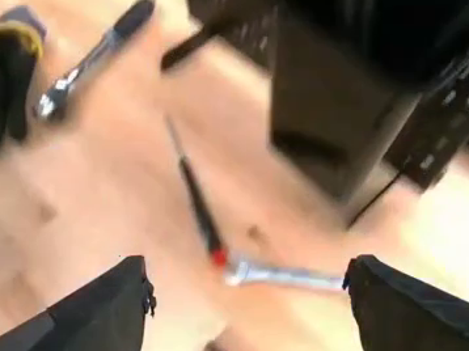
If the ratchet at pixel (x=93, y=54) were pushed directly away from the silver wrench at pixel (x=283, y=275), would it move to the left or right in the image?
left

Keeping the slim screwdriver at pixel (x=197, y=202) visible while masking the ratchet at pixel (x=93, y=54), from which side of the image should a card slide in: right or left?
left

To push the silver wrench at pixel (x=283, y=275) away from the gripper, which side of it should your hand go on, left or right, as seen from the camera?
left

